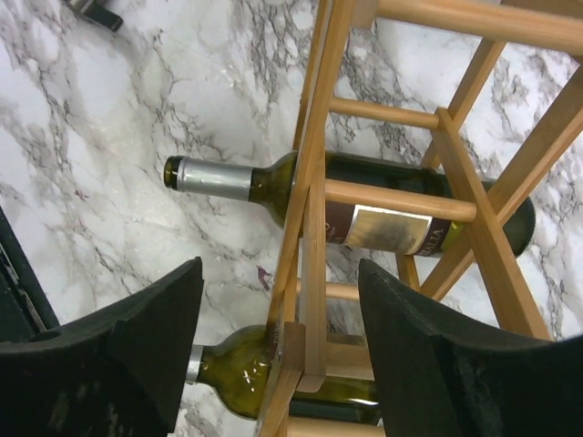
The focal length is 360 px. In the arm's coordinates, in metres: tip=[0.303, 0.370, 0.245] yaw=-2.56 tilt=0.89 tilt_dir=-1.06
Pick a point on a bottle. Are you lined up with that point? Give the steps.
Bottle: at (352, 225)
Going straight down, the gripper lands at: (271, 243)
Gap right in the picture ≈ 0.052 m
Gap up in the picture ≈ 0.017 m
Picture right, in the arm's axes = (cos(yaw), sin(yaw)) = (cos(-2.56), sin(-2.56)) = (-0.836, -0.549)
Picture up, in the arm's axes = (-sin(yaw), cos(yaw)) = (0.549, -0.836)
Move = gap right × picture right + gap up × picture up = 0.052 × (-0.836, -0.549) + 0.017 × (0.549, -0.836) = (-0.034, -0.043) m
Goal = tip + move = (0.303, 0.370) + (-0.034, -0.043) = (0.269, 0.327) m
Length of the move = √((-0.034)² + (-0.043)²) = 0.055 m
Lined up (within 0.02 m)? 0.055 ≥ 0.02, so no
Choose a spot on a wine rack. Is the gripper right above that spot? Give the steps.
Wine rack: at (549, 25)
Going straight down, the gripper lands at: (271, 243)
Gap right in the picture ≈ 0.111 m
Gap up in the picture ≈ 0.098 m
Picture right, in the arm's axes = (cos(yaw), sin(yaw)) = (cos(-2.56), sin(-2.56)) = (-0.836, -0.549)
Picture up, in the arm's axes = (-sin(yaw), cos(yaw)) = (0.549, -0.836)
Move = gap right × picture right + gap up × picture up = 0.111 × (-0.836, -0.549) + 0.098 × (0.549, -0.836) = (-0.039, -0.143) m
Goal = tip + move = (0.303, 0.370) + (-0.039, -0.143) = (0.264, 0.227) m
Length of the move = √((-0.039)² + (-0.143)²) = 0.148 m
Lined up (within 0.02 m)? 0.148 ≥ 0.02, so no
